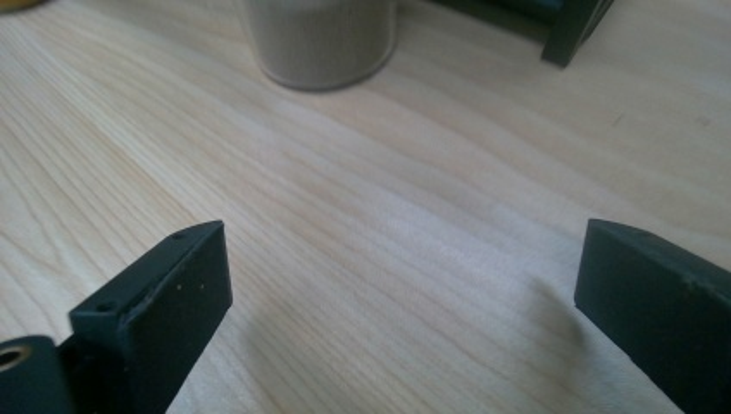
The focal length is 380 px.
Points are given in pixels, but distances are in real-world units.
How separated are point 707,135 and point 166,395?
0.18 m

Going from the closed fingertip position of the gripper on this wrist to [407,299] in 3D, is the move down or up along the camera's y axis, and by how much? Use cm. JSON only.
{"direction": "down", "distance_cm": 2.1}

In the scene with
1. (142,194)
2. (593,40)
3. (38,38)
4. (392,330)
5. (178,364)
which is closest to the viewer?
(178,364)

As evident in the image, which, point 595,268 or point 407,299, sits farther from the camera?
point 407,299

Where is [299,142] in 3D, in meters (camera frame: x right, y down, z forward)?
(-0.025, -0.024, 0.142)

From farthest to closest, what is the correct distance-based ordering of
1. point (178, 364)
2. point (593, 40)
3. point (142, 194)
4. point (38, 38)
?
point (38, 38) > point (593, 40) > point (142, 194) > point (178, 364)

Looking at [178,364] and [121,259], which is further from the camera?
[121,259]

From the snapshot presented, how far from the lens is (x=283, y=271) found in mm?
118

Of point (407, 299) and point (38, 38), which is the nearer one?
point (407, 299)

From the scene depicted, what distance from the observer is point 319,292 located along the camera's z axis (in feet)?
0.37

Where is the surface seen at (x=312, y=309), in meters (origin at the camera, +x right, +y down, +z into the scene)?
(-0.015, 0.031, 0.112)

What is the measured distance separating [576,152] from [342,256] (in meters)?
0.09

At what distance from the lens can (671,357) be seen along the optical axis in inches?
2.53

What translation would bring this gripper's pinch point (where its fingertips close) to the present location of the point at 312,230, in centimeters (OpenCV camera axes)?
(-2.6, 0.1, 1.2)

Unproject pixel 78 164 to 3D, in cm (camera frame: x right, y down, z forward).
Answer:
(-11.0, -1.6, 14.3)

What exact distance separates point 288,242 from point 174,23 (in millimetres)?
134

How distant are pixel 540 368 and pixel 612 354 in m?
0.02

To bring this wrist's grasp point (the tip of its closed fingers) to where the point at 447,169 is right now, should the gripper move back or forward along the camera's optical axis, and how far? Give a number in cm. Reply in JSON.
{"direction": "forward", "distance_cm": 2.0}

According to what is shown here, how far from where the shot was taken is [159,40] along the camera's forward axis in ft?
0.57

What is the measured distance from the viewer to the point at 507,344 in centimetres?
10.4

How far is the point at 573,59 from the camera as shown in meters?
0.15

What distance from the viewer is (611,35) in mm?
159

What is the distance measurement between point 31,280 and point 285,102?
4.15 inches

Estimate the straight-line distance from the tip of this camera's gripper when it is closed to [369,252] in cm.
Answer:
1.3

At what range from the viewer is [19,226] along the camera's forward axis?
0.13 meters

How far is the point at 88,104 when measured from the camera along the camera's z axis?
15.8cm

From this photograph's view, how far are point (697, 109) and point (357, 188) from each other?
0.13m
